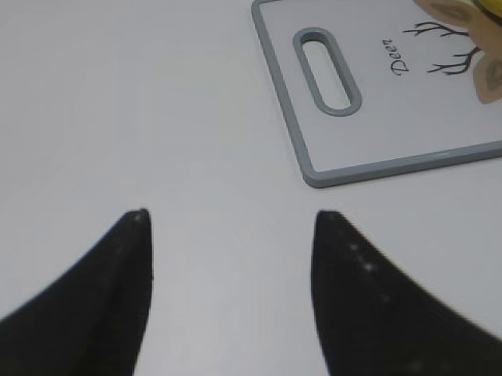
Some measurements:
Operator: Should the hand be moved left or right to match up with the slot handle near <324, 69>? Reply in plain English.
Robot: To line up with the slot handle near <324, 69>, the gripper must shift right.
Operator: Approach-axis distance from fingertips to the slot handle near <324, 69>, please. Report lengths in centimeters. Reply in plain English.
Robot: Along the gripper's pointing direction, the slot handle near <324, 69> lies ahead of the fingertips by 34.6 cm.
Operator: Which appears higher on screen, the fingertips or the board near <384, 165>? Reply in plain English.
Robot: In the photo, the board near <384, 165> appears higher than the fingertips.
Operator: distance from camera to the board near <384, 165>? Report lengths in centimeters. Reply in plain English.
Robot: The board near <384, 165> lies at roughly 38.8 cm from the camera.
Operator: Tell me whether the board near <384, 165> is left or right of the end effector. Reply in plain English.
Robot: Measured against the claw, the board near <384, 165> lies right.
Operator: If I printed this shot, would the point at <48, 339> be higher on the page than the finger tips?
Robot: No.
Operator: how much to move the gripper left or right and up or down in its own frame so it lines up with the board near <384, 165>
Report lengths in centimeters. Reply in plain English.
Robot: To center the board near <384, 165> on the tool axis, the gripper moves 12.0 cm right and 10.0 cm down.
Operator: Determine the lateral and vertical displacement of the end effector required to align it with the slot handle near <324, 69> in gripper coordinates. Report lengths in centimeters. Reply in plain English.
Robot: To line the gripper up with the slot handle near <324, 69> in its own frame, it should move 8.9 cm right and 5.1 cm down.
